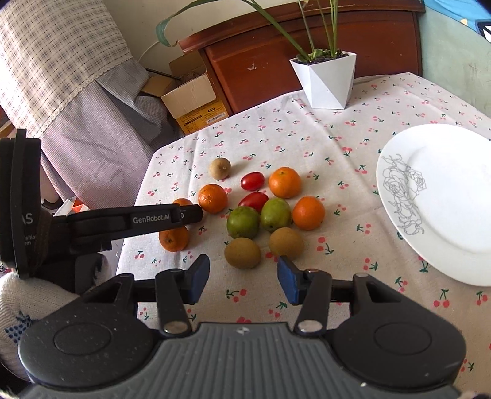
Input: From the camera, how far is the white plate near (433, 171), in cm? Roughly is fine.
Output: From where the picture was taken, the white plate near (433, 171) is about 17 centimeters away.
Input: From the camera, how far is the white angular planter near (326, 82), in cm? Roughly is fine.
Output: From where the picture was taken, the white angular planter near (326, 82) is about 28 centimeters away.
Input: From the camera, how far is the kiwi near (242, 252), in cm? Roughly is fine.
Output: From where the picture was taken, the kiwi near (242, 252) is about 18 centimeters away.
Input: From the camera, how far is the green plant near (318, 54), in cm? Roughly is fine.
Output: From where the picture was taken, the green plant near (318, 54) is about 27 centimeters away.
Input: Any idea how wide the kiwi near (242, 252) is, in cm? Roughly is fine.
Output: Measured across, the kiwi near (242, 252) comes to 3 centimeters.
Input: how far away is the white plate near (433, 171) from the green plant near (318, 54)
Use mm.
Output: The Euclidean distance from the green plant near (318, 54) to the white plate near (433, 171) measures 232 millimeters.
